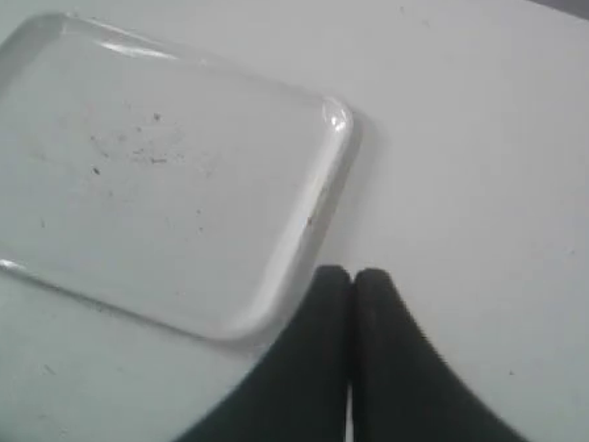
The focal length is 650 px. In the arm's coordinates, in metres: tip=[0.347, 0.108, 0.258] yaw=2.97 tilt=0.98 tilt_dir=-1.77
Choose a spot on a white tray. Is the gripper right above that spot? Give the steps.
White tray: pixel (132, 176)
Spot straight below the gripper: below the picture
Error right in the picture ≈ -0.125 m
Error up in the picture ≈ 0.182 m
Picture right, in the arm's axes = (cos(yaw), sin(yaw)) = (cos(2.97), sin(2.97)) = (-0.985, 0.171)
Picture up, in the arm's axes = (-sin(yaw), cos(yaw)) = (-0.171, -0.985)
Move = error right × picture right + error up × picture up = -0.125 × (-0.985, 0.171) + 0.182 × (-0.171, -0.985) = (0.092, -0.201) m
Target = tip + move = (0.347, 0.108) + (0.092, -0.201) = (0.439, -0.093) m
Distance to move = √(0.092² + (-0.201)²) = 0.221 m
Lined up (within 0.02 m)? 0.221 ≥ 0.02, so no
